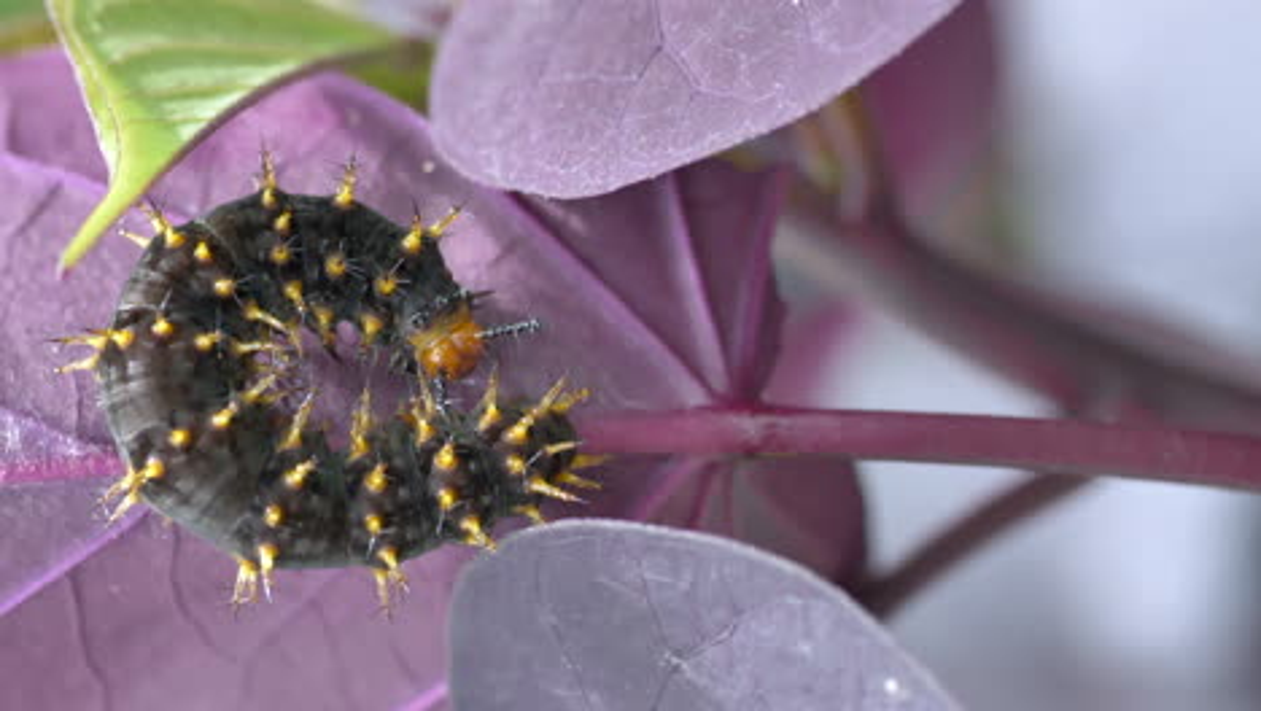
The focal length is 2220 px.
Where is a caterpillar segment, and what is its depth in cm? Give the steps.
Location: (268, 429)
Edges: (122, 305), (580, 499)
Size in the image = sqrt((580 - 122)^2 + (499 - 305)^2) = 497 px
Real size ≈ 2.2 cm
Distance from the camera = focal length * real size / size in the image = 2220 * 2.2 / 497 = 9.8 cm
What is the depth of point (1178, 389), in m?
0.128
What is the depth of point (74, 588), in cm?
9.4
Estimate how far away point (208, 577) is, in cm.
9.5
